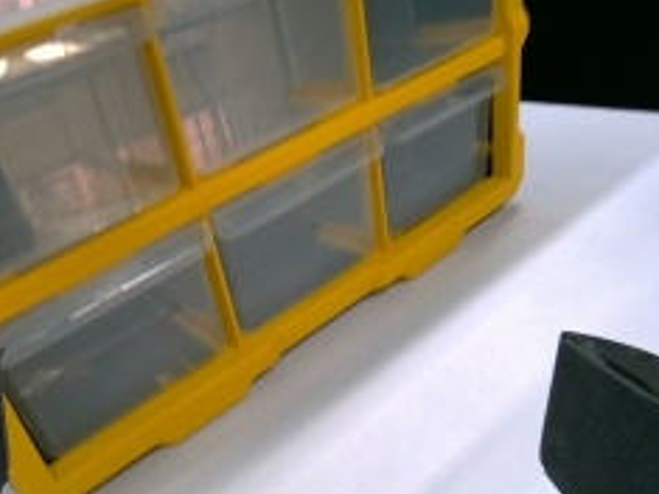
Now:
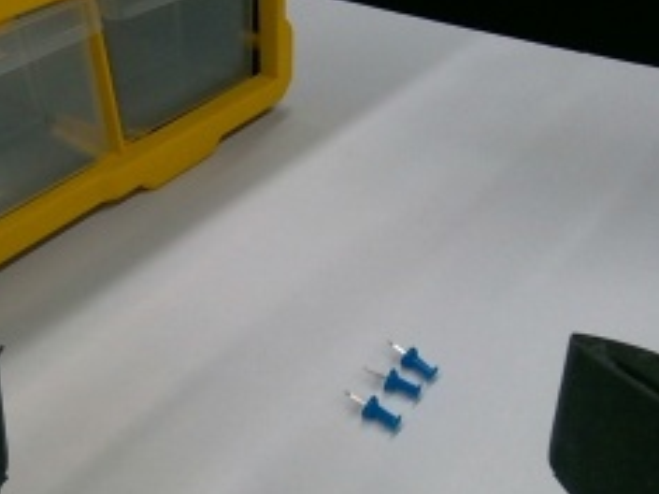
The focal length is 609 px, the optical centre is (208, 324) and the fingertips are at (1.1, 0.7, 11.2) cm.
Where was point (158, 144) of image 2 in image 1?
[416, 241]
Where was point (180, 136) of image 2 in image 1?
[433, 233]
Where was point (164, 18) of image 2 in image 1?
[420, 139]
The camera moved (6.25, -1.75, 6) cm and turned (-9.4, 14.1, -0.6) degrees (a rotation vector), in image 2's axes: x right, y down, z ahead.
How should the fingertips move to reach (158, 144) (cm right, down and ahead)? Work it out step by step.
Match in image 1: (416, 241)
Lens distortion: small
With the camera's turn undone = (416, 241) rotated by (9.4, -14.1, 0.6) degrees = (264, 144)
Shift in x = 264 - 158 = 106 px
Pixels from centre = 264 - 208 = 56 px
Depth = (focal length * move right - pixels from centre * move ahead) / shift = (609 * 6.25 - 56 * 6) / 106 = (3806.25 - 336) / 106 = 3470.25 / 106 = 32.7 cm
Right of the camera = (x - centre x) * depth / focal length = (158 - 208) * 32.7 / 609 = -2.7 cm
Down from the camera = (y - centre y) * depth / focal length = (144 - 324) * 32.7 / 609 = -9.7 cm
From the fingertips = (right, down, depth) - fingertips = (-2.7, -9.7, 32.7) - (1.1, 0.7, 11.2) = (-3.8, -10.4, 21.5) cm
Would the fingertips close on that exact spot? no
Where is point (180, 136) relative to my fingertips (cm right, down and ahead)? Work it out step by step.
Match in image 1: (433, 233)
Lens distortion: small
With the camera's turn undone = (433, 233) rotated by (9.4, -14.1, 0.6) degrees = (280, 137)
Shift in x = 280 - 180 = 100 px
Pixels from centre = 280 - 208 = 72 px
Depth = (focal length * move right - pixels from centre * move ahead) / shift = (609 * 6.25 - 72 * 6) / 100 = (3806.25 - 432) / 100 = 3374.25 / 100 = 33.7 cm
Right of the camera = (x - centre x) * depth / focal length = (180 - 208) * 33.7 / 609 = -1.5 cm
Down from the camera = (y - centre y) * depth / focal length = (136 - 324) * 33.7 / 609 = -10.4 cm
From the fingertips = (right, down, depth) - fingertips = (-1.5, -10.4, 33.7) - (1.1, 0.7, 11.2) = (-2.6, -11.1, 22.5) cm
Would the fingertips close on that exact spot? no
